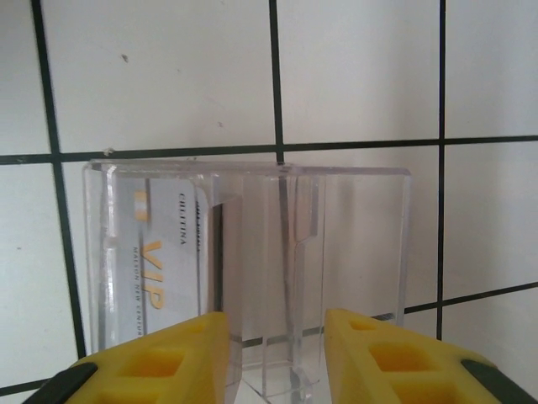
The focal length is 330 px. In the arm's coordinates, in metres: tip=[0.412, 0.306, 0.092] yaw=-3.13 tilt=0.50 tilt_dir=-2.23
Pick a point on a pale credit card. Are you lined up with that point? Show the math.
Pale credit card: pixel (160, 269)
Going straight down, the gripper lands at: (225, 264)
Gap right in the image ≈ -0.031 m
Gap up in the image ≈ 0.008 m
Image right, in the arm's axes = (cos(yaw), sin(yaw)) = (cos(-3.13), sin(-3.13)) = (-1.000, -0.012)
Image up, in the arm's axes = (-sin(yaw), cos(yaw)) = (0.012, -1.000)
Move = gap right · image right + gap up · image up = -0.031 · (-1.000, -0.012) + 0.008 · (0.012, -1.000) = (0.031, -0.008) m
New position = tip + move = (0.412, 0.306) + (0.031, -0.008) = (0.443, 0.298) m
Distance to move = √(0.031² + (-0.008)²) = 0.032 m
Lined up (within 0.02 m)? 0.032 ≥ 0.02, so no
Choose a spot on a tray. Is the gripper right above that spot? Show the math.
Tray: pixel (353, 244)
Going straight down, the gripper lands at: (225, 264)
Gap right in the image ≈ 0.071 m
Gap up in the image ≈ 0.004 m
Image right, in the arm's axes = (cos(yaw), sin(yaw)) = (cos(-3.13), sin(-3.13)) = (-1.000, -0.012)
Image up, in the arm's axes = (-sin(yaw), cos(yaw)) = (0.012, -1.000)
Move = gap right · image right + gap up · image up = 0.071 · (-1.000, -0.012) + 0.004 · (0.012, -1.000) = (-0.071, -0.005) m
New position = tip + move = (0.412, 0.306) + (-0.071, -0.005) = (0.341, 0.301) m
Distance to move = √((-0.071)² + (-0.005)²) = 0.071 m
Lined up (within 0.02 m)? 0.071 ≥ 0.02, so no
